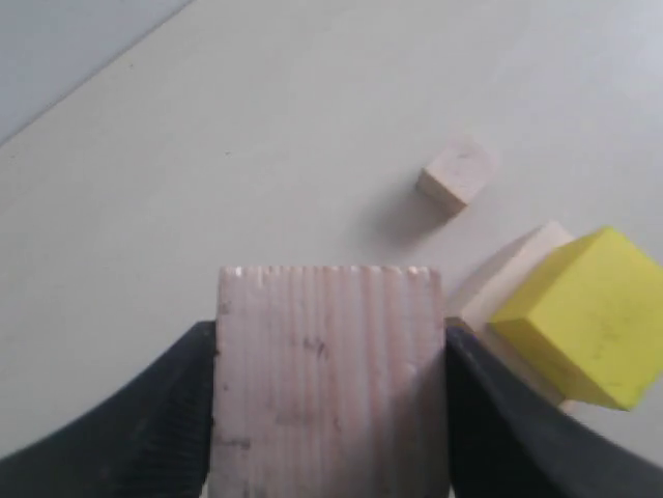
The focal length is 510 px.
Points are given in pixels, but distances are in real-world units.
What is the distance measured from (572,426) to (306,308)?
0.05m

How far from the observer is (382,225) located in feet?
1.26

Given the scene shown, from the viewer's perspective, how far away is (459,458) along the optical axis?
97 mm

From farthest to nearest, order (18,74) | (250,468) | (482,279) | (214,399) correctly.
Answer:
1. (18,74)
2. (482,279)
3. (214,399)
4. (250,468)

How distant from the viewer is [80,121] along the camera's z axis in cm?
40.8

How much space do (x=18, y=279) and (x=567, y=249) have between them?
14.69 inches

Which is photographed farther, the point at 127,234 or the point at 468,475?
the point at 127,234

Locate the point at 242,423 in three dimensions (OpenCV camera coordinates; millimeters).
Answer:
(-17, 38, 99)

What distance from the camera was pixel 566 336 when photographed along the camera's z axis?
230 mm

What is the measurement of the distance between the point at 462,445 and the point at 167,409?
54mm

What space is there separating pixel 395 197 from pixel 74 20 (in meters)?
0.27

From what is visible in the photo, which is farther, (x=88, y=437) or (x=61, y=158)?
(x=61, y=158)

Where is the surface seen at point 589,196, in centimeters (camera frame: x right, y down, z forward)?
(19.5, -2.2, 38.5)

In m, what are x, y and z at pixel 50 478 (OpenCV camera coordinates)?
(-0.034, 0.030, 0.062)

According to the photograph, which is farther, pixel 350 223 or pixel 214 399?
pixel 350 223

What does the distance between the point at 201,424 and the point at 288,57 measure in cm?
36.4

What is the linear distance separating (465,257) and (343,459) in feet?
1.00

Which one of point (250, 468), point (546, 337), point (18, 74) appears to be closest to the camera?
point (250, 468)

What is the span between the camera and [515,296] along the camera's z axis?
0.28m

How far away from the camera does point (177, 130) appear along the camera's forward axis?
0.41 m

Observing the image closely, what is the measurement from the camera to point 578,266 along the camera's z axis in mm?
237

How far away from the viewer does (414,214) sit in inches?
15.15

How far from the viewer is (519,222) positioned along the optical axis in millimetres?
382
